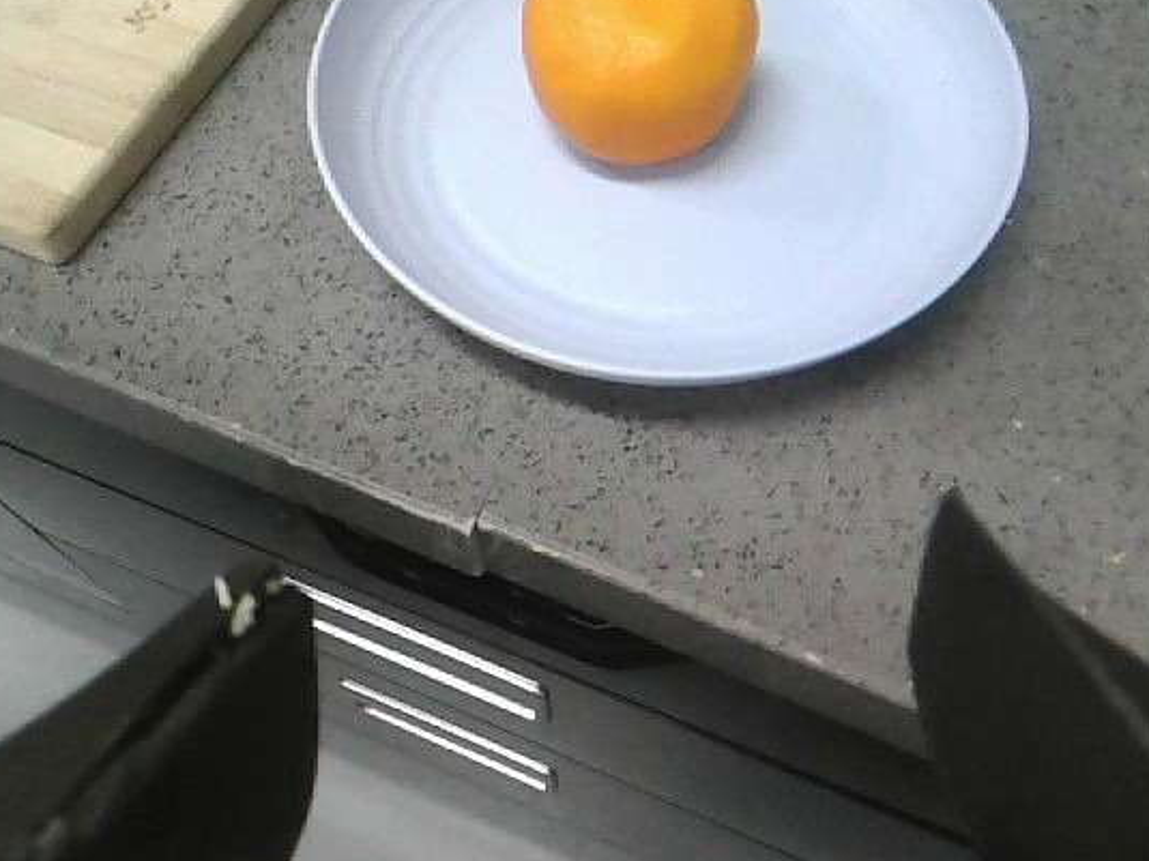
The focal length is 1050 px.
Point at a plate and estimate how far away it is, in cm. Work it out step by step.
Position in the image: (757, 256)
Endpoints: (310, 115), (1027, 115)
Apparent span = 1027 − 310 = 717 px
True span ≈ 22.4 cm
Distance from the camera = focal length × true span ÷ apparent span = 1050 × 22.4 ÷ 717 = 32.8 cm
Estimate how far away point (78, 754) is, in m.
0.076
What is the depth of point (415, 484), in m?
0.300
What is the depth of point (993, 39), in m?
0.351
